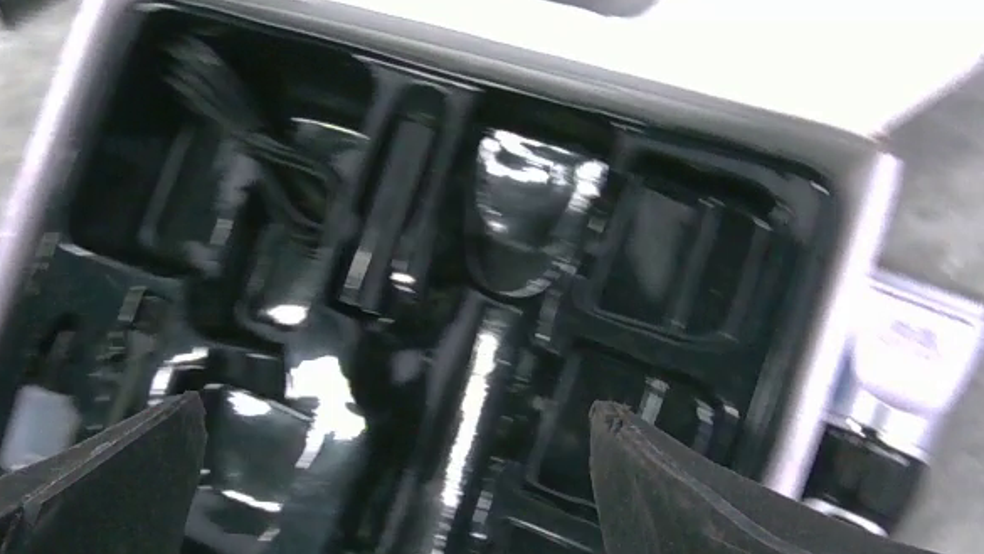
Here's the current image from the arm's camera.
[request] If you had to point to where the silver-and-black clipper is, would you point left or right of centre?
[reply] right
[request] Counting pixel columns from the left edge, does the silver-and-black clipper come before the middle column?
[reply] no
